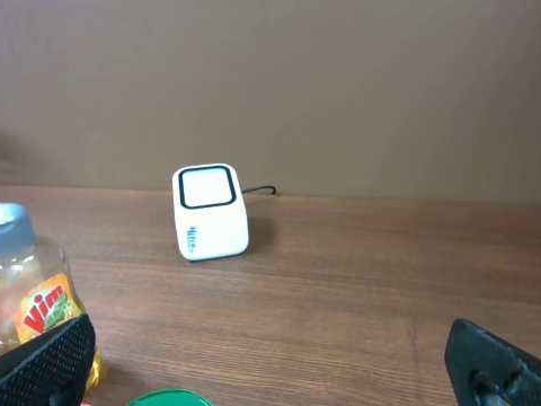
The distance between the lens and the spot at pixel 495,59 is 509 mm.
The spot at pixel 149,65 lies at roughly 595 mm from the camera.
As far as I can tell, the spot at pixel 221,146 is 638 mm from the camera.
Depth comparison of the spot at pixel 404,17 and the spot at pixel 384,156: the farther is the spot at pixel 384,156.
Out of the spot at pixel 239,77 and the spot at pixel 470,297, the one further from the camera is the spot at pixel 239,77.
Going straight from the spot at pixel 470,297 to the spot at pixel 384,156 covers 271 mm.
